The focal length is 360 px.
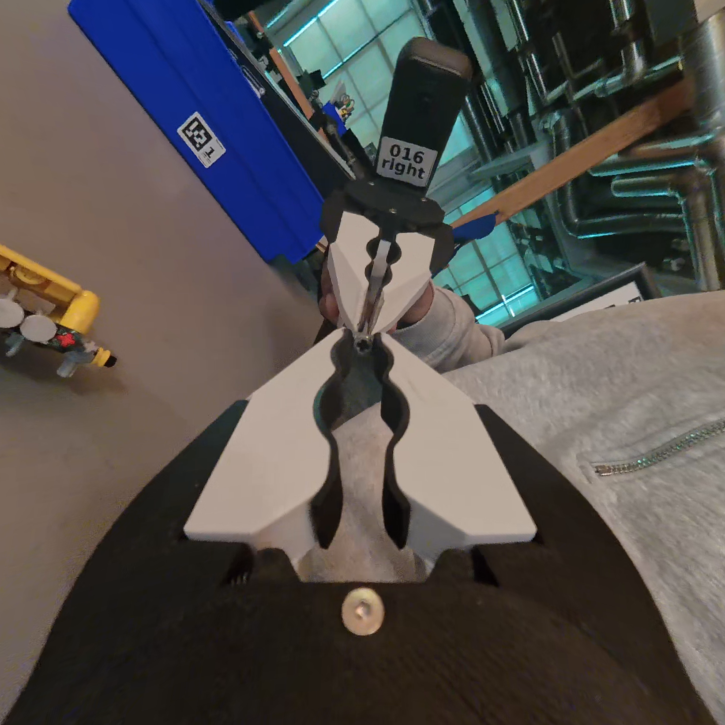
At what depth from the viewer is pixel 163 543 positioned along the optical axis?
0.204ft

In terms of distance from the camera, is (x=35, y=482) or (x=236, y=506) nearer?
(x=236, y=506)

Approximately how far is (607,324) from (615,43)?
408.6cm

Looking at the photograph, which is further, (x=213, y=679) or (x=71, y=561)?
(x=71, y=561)

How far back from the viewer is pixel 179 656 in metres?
0.045

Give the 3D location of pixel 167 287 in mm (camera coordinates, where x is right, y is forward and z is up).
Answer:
(-136, 252, 52)

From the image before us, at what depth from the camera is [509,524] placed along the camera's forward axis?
2.55 inches

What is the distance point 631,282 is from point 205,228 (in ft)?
2.299

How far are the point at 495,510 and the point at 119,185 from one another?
321 mm

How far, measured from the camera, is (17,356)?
146 mm

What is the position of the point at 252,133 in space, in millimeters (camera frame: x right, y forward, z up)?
(-111, 367, 232)

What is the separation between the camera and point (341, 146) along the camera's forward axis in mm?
1464

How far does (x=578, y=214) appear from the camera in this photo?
3.687m

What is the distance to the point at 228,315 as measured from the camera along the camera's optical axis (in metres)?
0.305

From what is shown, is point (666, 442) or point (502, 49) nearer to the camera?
point (666, 442)

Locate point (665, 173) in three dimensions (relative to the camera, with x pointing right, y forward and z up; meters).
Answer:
(1.950, 2.271, 1.213)

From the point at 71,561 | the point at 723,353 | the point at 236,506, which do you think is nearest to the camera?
the point at 236,506

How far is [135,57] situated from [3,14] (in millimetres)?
110

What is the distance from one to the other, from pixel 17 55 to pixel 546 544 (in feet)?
1.263

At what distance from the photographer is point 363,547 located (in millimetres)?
204

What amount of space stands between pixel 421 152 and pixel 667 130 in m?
3.505

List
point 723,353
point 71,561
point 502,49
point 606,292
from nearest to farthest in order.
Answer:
1. point 71,561
2. point 723,353
3. point 606,292
4. point 502,49

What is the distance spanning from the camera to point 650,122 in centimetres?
236.5
